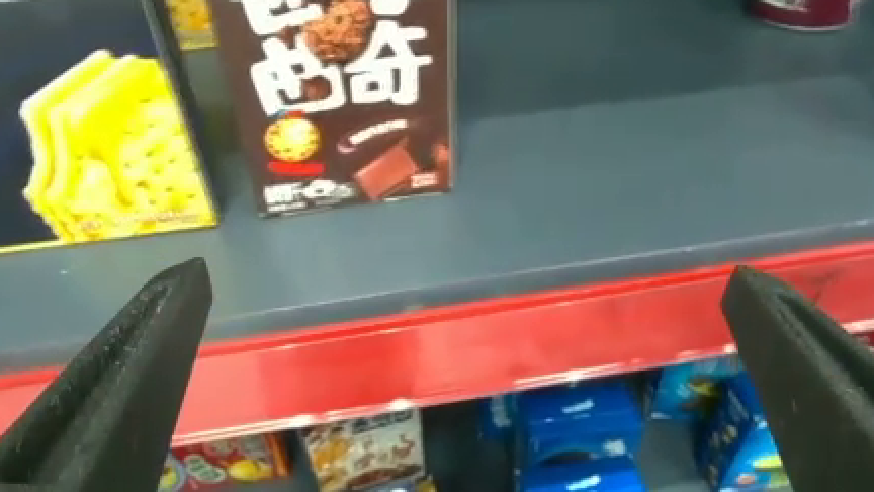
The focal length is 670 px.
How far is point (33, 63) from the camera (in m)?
0.24
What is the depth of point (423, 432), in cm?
67.3
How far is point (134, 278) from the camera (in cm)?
27.8
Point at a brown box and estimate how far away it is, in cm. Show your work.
Position in the image: (330, 19)
Endpoints: (229, 81), (452, 81)
Apparent size = 452 - 229 = 223 px
Real size ≈ 8.8 cm
Distance from the camera = focal length × real size / apparent size = 670 × 8.8 / 223 = 26.4 cm
